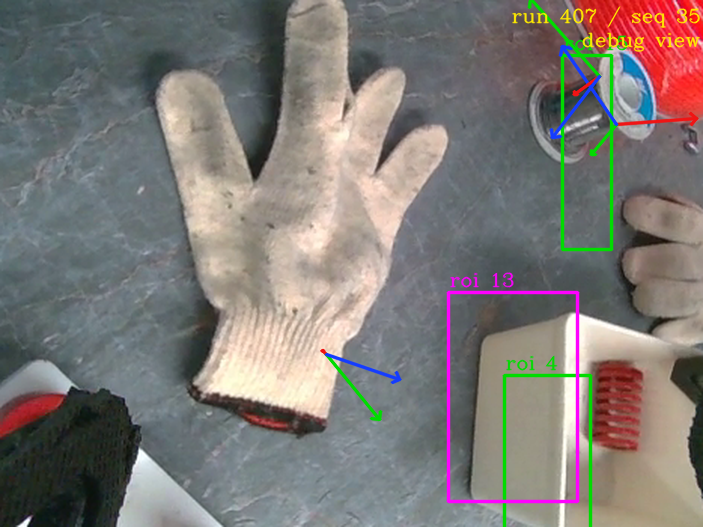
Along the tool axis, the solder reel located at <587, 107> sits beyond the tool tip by 33.8 cm.
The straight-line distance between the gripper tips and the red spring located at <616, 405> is 33.0 cm.
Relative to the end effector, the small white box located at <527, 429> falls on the right.
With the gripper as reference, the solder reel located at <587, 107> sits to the right.
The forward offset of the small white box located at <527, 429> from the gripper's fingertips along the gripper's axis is 16.9 cm.
